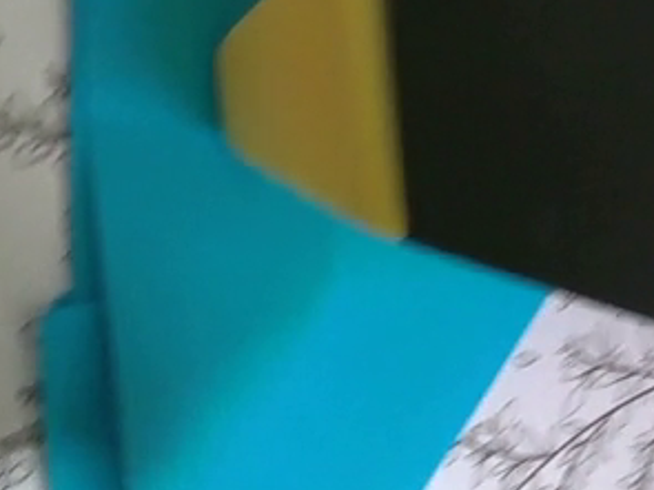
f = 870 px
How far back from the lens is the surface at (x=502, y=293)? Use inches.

6.3 inches

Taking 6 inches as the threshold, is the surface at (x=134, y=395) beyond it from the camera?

no

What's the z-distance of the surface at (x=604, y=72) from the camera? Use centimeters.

8.3 centimeters

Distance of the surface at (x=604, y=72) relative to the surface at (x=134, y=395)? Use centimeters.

7.7 centimeters

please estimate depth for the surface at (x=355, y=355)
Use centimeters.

14.4 centimeters

